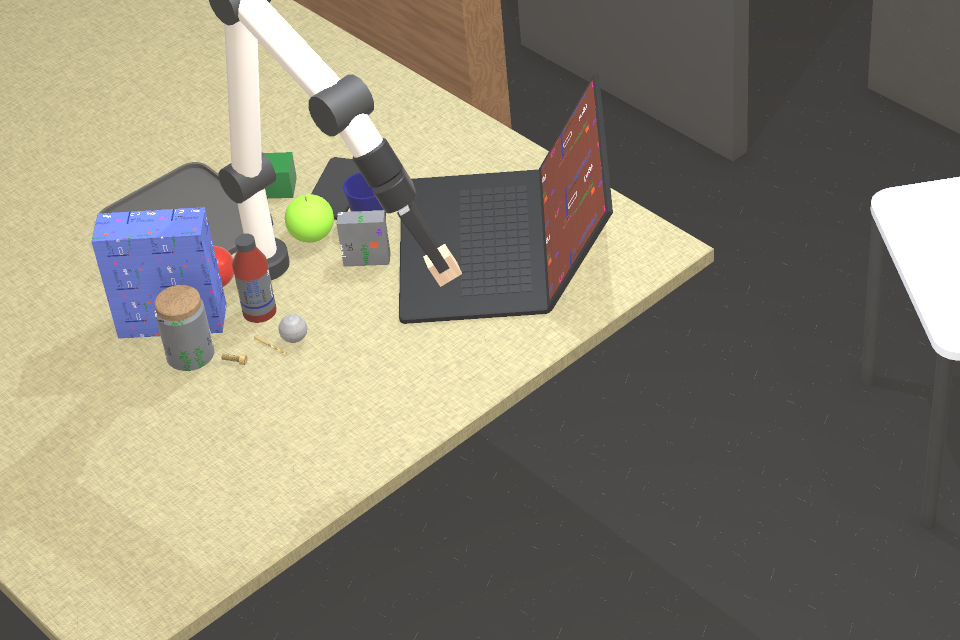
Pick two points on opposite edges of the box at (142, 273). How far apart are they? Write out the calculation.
Actual size ≈ 17.8 cm
Endpoints: (101, 276), (218, 269)
Size in pixels = √((218 − 101)² + (276 − 269)²) = 117 px
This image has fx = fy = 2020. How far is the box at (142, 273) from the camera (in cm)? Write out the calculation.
Depth = focal length × actual size / size in pixels = 2020 × 17.8 / 117 = 307.3 cm
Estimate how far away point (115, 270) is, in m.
3.085
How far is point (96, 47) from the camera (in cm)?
378.5
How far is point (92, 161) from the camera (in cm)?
352.7
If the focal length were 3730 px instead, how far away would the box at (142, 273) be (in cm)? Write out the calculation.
Depth = focal length × actual size / size in pixels = 3730 × 17.8 / 117 = 567.5 cm
